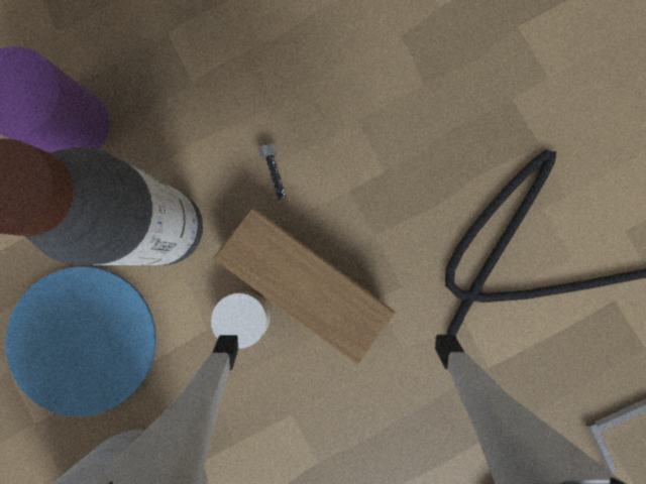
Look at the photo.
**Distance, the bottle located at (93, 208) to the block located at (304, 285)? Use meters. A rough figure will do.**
0.12m

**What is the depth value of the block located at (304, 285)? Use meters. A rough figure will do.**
0.26m

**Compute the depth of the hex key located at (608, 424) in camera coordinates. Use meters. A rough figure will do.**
0.29m

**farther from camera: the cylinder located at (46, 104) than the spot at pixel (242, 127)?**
No

